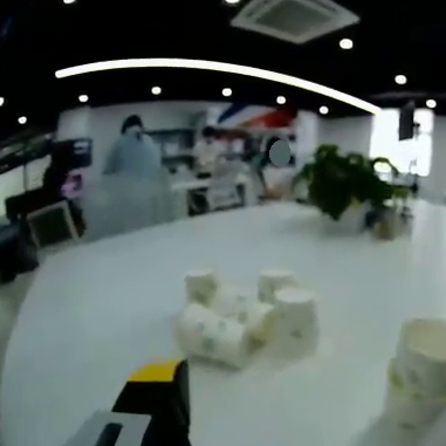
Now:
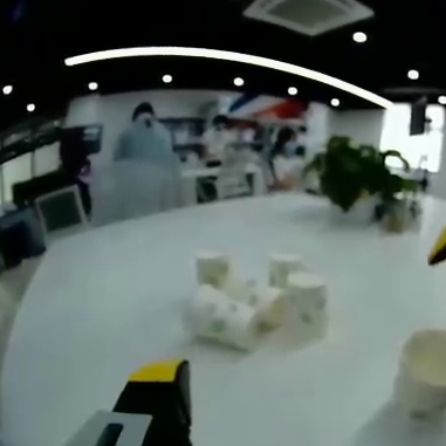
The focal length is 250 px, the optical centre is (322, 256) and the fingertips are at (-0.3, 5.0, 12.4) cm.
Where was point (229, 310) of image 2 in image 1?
[218, 328]
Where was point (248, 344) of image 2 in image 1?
[239, 361]
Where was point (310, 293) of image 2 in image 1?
[300, 308]
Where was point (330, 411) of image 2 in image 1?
[322, 425]
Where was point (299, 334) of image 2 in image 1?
[289, 349]
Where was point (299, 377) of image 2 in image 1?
[290, 392]
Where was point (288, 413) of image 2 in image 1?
[281, 429]
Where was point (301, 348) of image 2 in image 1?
[292, 363]
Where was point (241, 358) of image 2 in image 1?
[233, 374]
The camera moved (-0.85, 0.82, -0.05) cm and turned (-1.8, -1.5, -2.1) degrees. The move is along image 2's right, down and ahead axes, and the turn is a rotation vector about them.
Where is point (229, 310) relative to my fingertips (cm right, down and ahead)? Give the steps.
Same point in image 1: (218, 328)
Lens distortion: too large to triangulate
Depth by eye ≈ 28.0 cm
Right of the camera ≈ -11.2 cm
Down from the camera ≈ 6.5 cm
Offset = (right, down, depth) - fingertips = (-11.2, 6.5, 28.0) - (-0.3, 5.0, 12.4) = (-10.9, 1.5, 15.6) cm
Would closing now pinch that exact spot? no
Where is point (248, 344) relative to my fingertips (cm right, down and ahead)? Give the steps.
Same point in image 1: (239, 361)
Lens distortion: too large to triangulate
Depth by eye ≈ 28.2 cm
Right of the camera ≈ -9.0 cm
Down from the camera ≈ 10.8 cm
Offset = (right, down, depth) - fingertips = (-9.0, 10.8, 28.2) - (-0.3, 5.0, 12.4) = (-8.7, 5.8, 15.8) cm
Would closing now pinch that exact spot? no
